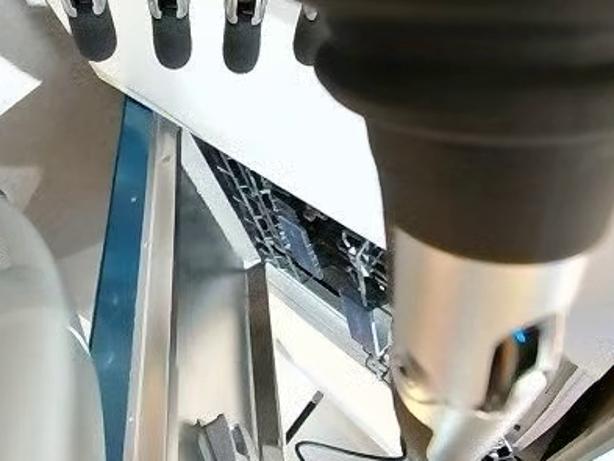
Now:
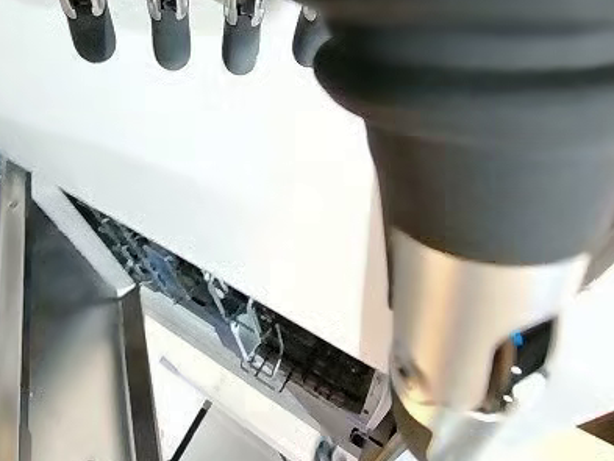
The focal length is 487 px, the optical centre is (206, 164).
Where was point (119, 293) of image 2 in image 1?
[246, 265]
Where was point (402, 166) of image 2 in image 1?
on the gripper
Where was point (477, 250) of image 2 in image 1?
on the gripper
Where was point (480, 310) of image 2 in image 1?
on the gripper
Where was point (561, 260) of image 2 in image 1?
on the gripper
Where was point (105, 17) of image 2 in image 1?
on the gripper
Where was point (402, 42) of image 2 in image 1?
on the gripper
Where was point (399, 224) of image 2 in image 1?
on the gripper
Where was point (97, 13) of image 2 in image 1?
on the gripper
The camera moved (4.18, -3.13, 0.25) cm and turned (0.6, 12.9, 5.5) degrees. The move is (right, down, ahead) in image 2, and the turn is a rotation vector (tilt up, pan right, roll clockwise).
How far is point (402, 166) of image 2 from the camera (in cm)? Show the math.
In image 1: it moves with the camera, so can't triangulate
Depth ≈ 7.4 cm
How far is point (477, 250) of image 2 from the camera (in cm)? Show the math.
In image 1: it moves with the camera, so can't triangulate
Depth ≈ 7.5 cm
